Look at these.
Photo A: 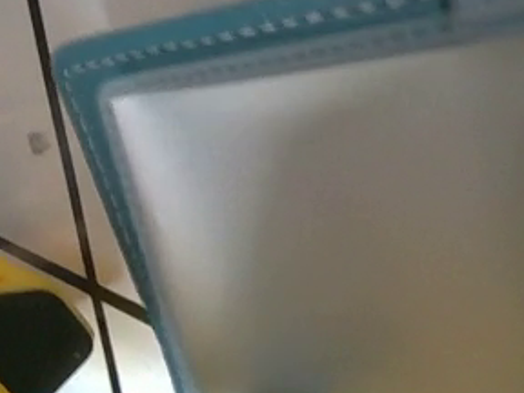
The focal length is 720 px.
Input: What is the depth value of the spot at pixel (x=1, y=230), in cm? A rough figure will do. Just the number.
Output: 17
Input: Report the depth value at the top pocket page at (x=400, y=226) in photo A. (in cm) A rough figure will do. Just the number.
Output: 8
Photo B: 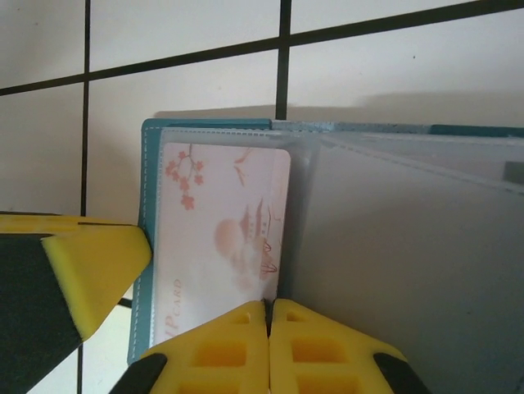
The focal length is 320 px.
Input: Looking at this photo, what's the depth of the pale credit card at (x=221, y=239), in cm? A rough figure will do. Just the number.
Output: 10
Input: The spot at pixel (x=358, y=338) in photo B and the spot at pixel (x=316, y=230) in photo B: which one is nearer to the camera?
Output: spot at pixel (x=358, y=338) in photo B
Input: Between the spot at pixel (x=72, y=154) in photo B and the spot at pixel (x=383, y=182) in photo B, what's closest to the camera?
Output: spot at pixel (x=383, y=182) in photo B
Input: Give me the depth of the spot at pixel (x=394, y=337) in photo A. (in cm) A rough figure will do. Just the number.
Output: 8
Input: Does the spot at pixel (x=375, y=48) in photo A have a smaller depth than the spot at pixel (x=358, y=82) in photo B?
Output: Yes
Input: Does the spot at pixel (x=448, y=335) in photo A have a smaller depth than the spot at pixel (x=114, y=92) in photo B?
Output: Yes
